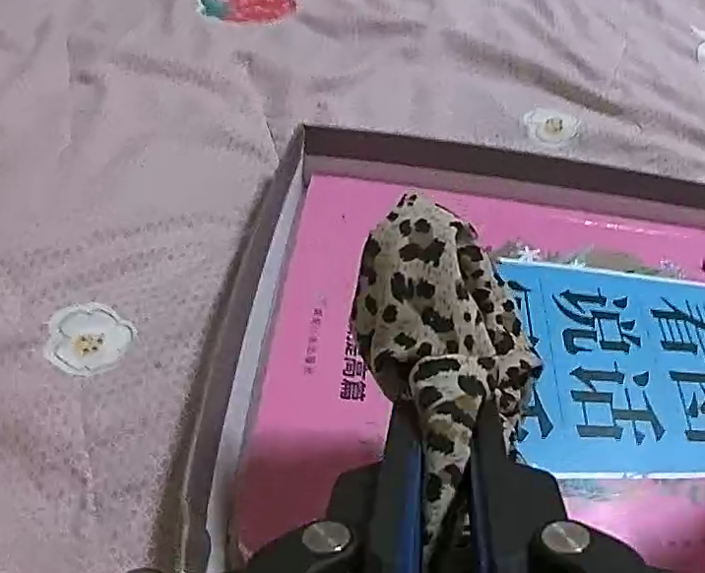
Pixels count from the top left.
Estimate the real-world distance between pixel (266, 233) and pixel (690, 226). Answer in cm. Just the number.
24.3
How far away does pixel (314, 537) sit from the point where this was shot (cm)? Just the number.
8.4
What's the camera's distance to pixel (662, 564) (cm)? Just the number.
18.2
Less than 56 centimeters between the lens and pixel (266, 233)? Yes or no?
yes
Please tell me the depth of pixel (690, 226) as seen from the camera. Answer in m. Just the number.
0.316
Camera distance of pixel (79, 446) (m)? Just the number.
0.201
